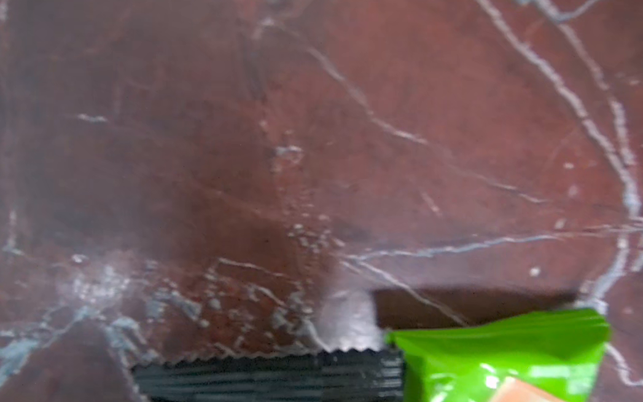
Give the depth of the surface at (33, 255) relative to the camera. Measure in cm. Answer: Approx. 8.5 cm.
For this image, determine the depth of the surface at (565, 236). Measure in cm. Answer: Approx. 11.2 cm.
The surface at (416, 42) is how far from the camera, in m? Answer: Approx. 0.095 m.
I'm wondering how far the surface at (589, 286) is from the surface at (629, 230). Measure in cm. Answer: Approx. 1.6 cm.
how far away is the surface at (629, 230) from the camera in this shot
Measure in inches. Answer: Approx. 4.5 in.
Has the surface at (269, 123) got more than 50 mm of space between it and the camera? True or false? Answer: True.
